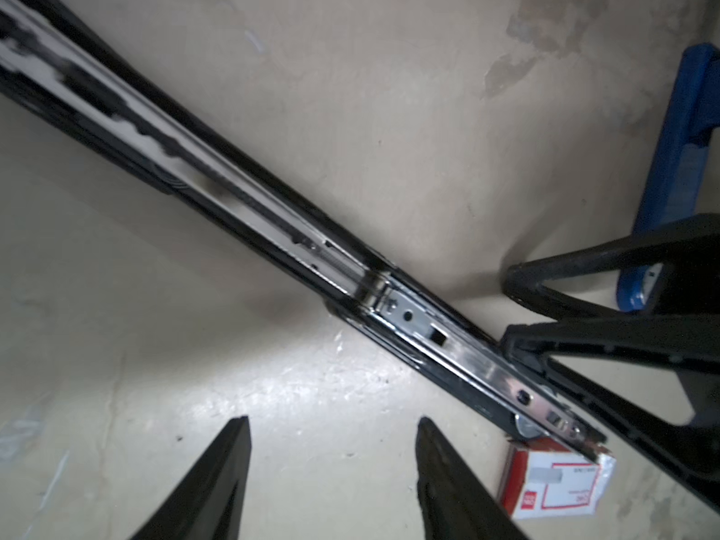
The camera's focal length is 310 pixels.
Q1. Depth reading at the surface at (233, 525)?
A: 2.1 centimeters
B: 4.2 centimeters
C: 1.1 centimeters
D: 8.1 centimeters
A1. D

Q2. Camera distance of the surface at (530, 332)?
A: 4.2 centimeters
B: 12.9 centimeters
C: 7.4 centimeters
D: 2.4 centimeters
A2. B

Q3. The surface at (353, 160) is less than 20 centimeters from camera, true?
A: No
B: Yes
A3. B

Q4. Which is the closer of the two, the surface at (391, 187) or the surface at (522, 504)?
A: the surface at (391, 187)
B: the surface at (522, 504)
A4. A

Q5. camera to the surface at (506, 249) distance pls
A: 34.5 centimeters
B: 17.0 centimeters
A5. B

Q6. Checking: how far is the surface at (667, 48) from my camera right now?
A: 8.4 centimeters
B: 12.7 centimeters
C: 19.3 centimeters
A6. C

